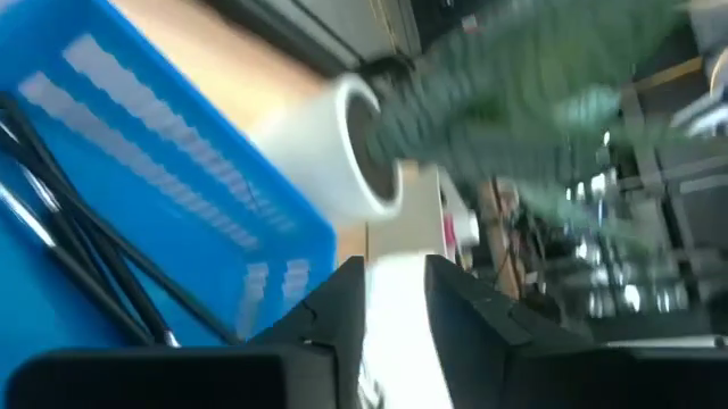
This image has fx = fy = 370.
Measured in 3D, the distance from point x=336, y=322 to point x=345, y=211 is 6.5 inches.
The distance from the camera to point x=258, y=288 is 7.9 inches.
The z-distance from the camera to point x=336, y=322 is 2.6 inches.
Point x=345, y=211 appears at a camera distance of 9.0 inches.
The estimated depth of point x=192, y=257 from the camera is 7.2 inches.
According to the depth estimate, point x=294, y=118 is 9.0 inches from the camera.
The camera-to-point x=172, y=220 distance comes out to 6.9 inches.
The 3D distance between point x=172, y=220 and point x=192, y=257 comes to 0.8 inches.
